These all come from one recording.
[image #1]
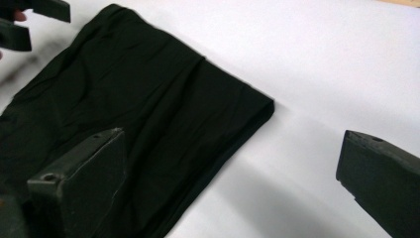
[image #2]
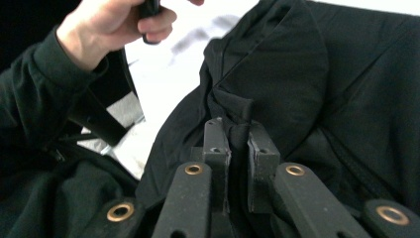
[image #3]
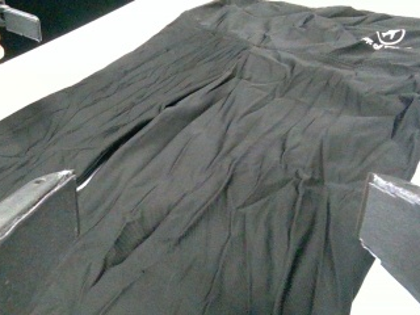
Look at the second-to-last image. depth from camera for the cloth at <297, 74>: The cloth at <297, 74> is at a depth of 5.3 inches.
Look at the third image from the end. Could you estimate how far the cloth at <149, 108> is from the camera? In camera coordinates, the cloth at <149, 108> has a depth of 7.0 inches.
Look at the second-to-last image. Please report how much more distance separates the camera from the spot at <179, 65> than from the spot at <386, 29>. The front-to-back separation from the spot at <386, 29> back to the spot at <179, 65> is 5.2 inches.
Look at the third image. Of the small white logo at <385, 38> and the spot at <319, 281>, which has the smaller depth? Of the small white logo at <385, 38> and the spot at <319, 281>, the one in front from the camera's view is the spot at <319, 281>.
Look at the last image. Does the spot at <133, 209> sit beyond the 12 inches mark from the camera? No.
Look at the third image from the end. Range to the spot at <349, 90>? The distance from the camera to the spot at <349, 90> is 6.0 inches.
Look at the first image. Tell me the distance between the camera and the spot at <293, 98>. The spot at <293, 98> has a depth from the camera of 6.4 inches.
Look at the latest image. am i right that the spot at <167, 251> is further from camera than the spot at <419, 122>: No.
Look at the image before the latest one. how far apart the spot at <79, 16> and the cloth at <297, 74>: The direct distance between the spot at <79, 16> and the cloth at <297, 74> works out to 9.4 inches.
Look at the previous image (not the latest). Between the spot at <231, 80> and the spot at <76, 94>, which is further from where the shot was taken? As for the spot at <76, 94> and the spot at <231, 80>, the farther away is the spot at <76, 94>.
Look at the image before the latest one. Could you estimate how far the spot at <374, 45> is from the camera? The spot at <374, 45> appears at a camera distance of 6.0 inches.
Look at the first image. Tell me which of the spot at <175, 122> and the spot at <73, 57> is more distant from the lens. Between the spot at <175, 122> and the spot at <73, 57>, the more distant from the lens is the spot at <73, 57>.
